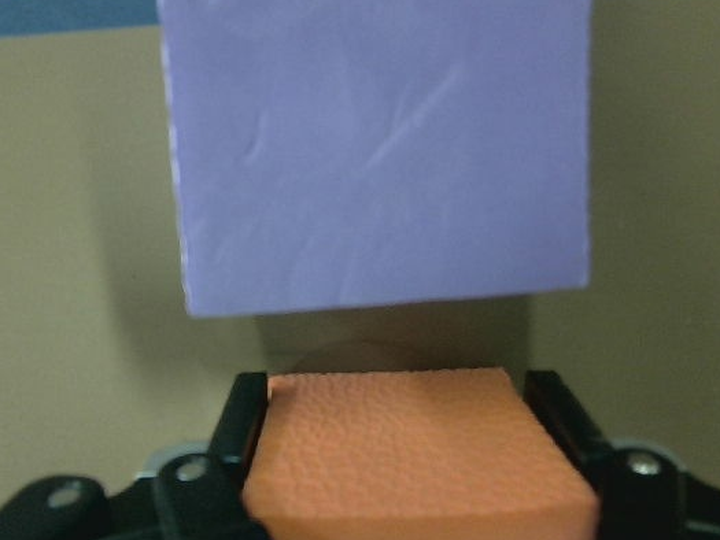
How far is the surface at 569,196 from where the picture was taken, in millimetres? About 96 millimetres.
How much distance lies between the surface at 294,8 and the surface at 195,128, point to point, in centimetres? That's roughly 2.2 centimetres.
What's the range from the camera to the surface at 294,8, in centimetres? Roughly 8.9 centimetres from the viewpoint.
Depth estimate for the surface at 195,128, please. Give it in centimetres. It's about 9.2 centimetres away.
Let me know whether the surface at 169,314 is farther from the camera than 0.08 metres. yes
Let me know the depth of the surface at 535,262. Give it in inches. Roughly 3.8 inches.
